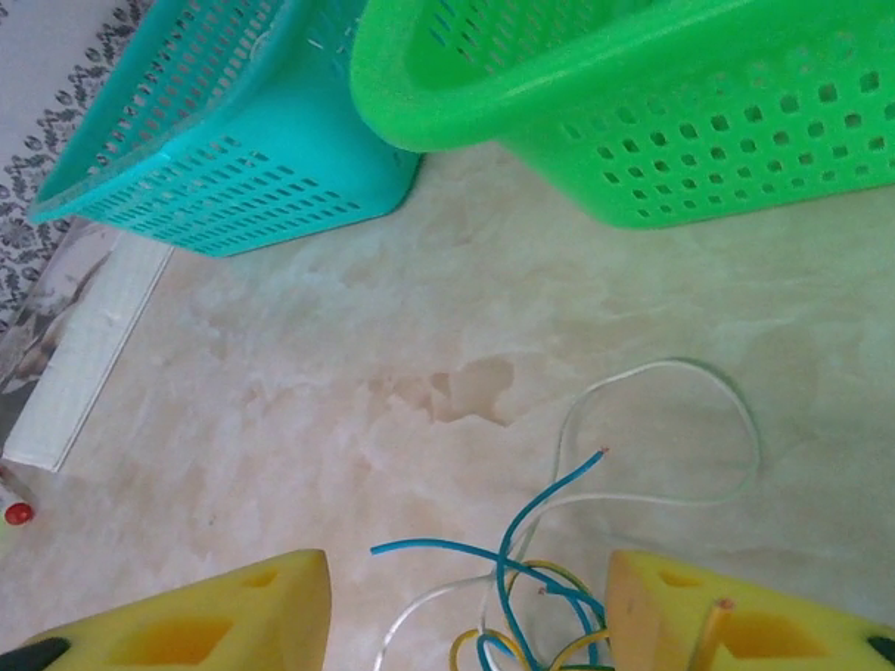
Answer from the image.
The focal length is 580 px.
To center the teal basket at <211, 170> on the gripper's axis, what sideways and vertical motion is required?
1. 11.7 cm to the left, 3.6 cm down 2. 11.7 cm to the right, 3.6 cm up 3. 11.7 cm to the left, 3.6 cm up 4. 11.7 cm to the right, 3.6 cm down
3.
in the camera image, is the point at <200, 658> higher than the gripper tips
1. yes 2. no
2.
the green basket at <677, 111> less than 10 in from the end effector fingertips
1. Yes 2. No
1.
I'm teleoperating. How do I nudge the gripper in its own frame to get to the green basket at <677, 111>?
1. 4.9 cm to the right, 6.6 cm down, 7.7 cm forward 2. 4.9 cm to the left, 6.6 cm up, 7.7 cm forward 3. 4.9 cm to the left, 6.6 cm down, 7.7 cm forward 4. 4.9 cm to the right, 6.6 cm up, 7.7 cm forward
4.
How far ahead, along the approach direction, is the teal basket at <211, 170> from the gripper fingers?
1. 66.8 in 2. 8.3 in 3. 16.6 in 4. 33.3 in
2.
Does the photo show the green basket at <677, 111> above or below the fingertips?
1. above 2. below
1.
